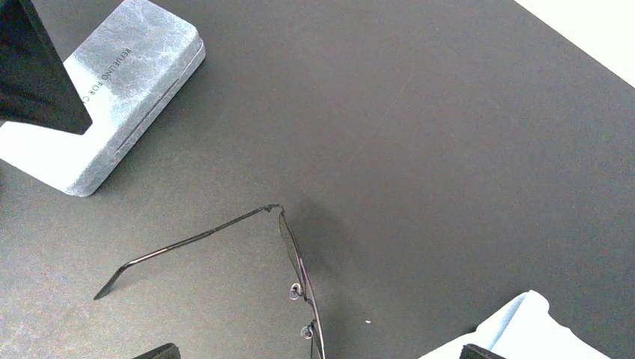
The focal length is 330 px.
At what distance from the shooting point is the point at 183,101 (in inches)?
10.90

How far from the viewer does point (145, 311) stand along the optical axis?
8.96 inches

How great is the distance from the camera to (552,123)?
323 mm

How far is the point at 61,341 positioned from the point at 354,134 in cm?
26.5

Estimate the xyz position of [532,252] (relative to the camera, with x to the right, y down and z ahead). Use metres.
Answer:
(0.190, 0.063, 0.280)

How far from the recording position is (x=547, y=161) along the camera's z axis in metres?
0.309

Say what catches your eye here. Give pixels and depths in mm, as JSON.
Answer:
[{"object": "light blue cloth", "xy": [524, 330], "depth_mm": 252}]

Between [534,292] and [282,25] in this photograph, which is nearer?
[534,292]

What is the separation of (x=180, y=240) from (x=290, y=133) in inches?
4.89

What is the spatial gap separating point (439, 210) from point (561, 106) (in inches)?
7.32

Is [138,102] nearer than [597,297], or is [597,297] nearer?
[138,102]

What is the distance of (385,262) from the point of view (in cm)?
26.0

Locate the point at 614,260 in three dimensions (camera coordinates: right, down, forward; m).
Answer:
(0.270, 0.072, 0.288)

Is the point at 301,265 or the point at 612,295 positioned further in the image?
the point at 612,295

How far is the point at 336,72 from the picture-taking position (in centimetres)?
30.6

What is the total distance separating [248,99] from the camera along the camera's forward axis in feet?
0.938

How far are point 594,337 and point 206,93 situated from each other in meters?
0.386

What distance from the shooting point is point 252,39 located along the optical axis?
304 millimetres
